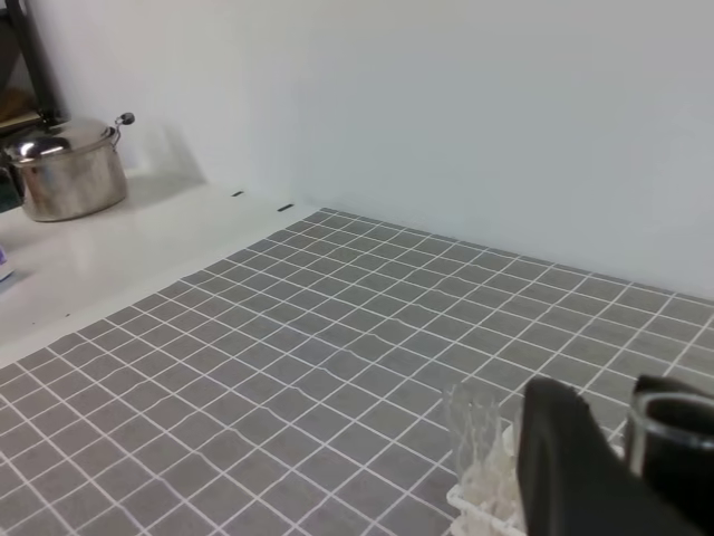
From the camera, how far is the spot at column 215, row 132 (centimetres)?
approximately 123.3 cm
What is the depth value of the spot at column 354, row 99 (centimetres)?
approximately 95.5 cm
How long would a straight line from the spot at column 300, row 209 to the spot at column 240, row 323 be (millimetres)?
approximately 369 mm
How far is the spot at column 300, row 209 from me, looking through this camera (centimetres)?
approximately 112.1 cm
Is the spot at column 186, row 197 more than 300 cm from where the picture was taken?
no
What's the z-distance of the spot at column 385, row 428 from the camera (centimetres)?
approximately 60.0 cm
